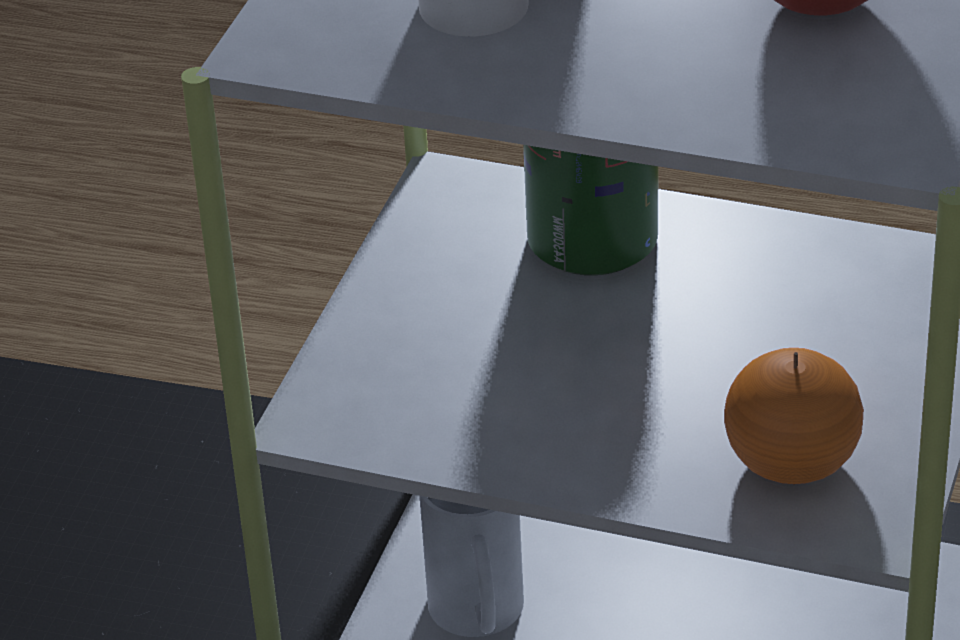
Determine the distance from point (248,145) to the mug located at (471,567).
1.78 m
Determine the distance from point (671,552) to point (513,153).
1.63 m
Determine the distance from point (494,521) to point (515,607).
0.09 m
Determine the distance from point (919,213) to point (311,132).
0.78 m
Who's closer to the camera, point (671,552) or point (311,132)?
Point (671,552)
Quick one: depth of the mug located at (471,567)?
1.87 m
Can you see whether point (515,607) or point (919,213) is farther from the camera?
Point (919,213)
